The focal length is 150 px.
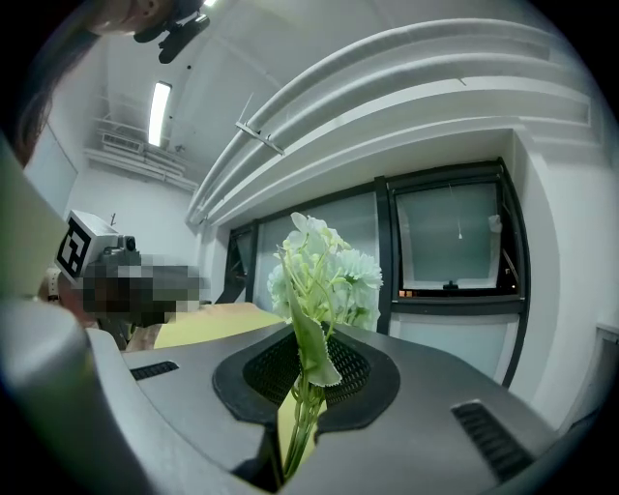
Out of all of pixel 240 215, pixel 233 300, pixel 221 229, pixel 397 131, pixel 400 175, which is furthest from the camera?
pixel 221 229

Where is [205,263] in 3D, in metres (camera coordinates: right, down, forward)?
(-2.068, 0.303, 2.503)

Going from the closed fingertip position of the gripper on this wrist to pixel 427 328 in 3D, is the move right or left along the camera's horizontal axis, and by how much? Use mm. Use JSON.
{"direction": "right", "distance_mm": 741}

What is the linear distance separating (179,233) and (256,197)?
7.821 ft

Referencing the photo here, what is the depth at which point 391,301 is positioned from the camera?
31.48 inches

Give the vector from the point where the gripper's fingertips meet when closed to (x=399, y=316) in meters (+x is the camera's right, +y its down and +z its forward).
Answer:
(0.589, 0.395, 0.708)

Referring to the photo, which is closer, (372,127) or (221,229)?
(372,127)

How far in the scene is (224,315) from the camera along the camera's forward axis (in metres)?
0.860

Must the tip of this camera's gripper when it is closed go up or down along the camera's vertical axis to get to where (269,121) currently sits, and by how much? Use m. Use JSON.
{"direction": "up", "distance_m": 0.881}

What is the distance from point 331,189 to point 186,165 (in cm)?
330.5

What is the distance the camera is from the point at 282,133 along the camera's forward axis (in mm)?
848

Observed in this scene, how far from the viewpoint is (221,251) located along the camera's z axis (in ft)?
7.924

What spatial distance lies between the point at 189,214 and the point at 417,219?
337.9 centimetres

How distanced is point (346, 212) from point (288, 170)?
65.6 cm

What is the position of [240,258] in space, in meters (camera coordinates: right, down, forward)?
(-1.335, 0.201, 2.608)

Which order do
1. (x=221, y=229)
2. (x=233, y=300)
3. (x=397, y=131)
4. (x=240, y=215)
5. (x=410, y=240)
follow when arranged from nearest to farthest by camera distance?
(x=397, y=131)
(x=410, y=240)
(x=233, y=300)
(x=240, y=215)
(x=221, y=229)

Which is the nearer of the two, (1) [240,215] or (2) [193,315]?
(2) [193,315]

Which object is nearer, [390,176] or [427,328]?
[427,328]

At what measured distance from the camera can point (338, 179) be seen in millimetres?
1042

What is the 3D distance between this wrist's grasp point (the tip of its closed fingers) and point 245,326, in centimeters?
83.0

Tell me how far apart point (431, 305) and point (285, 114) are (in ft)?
6.017

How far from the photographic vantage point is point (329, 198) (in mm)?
1295

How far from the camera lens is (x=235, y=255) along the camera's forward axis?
2.554m

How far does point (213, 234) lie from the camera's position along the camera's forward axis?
96.71 inches

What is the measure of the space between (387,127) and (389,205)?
527mm

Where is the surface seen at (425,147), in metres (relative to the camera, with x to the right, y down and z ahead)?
(0.650, -0.573, 0.603)

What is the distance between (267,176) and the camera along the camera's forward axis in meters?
1.345
